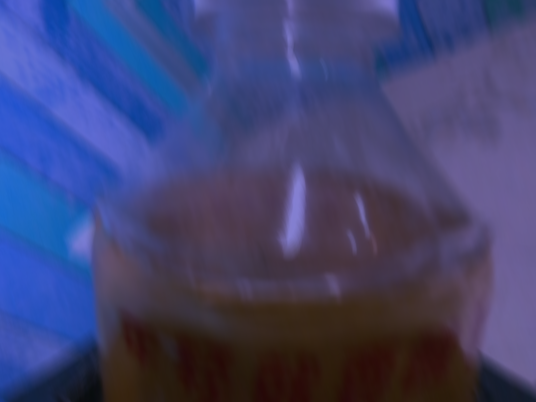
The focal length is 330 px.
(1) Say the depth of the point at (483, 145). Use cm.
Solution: 35.2 centimeters
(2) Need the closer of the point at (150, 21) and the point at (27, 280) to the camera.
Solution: the point at (27, 280)
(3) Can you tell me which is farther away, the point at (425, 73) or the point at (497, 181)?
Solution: the point at (425, 73)
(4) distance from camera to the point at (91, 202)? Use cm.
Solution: 55.8 centimeters
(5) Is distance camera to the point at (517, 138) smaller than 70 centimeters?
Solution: yes
